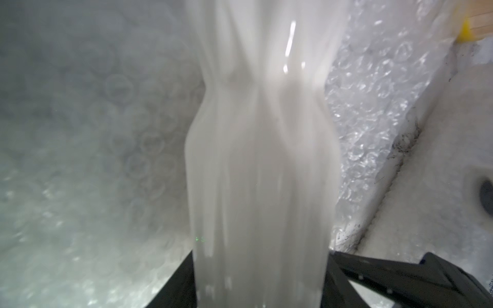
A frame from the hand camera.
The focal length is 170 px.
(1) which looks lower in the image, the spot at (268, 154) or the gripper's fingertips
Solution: The gripper's fingertips
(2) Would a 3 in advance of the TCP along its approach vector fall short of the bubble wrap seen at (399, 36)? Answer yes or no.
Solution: Yes
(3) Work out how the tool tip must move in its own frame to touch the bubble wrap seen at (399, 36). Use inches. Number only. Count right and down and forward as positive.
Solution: (+5.2, -4.2, +4.6)
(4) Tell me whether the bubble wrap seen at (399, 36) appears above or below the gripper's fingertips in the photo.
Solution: Above
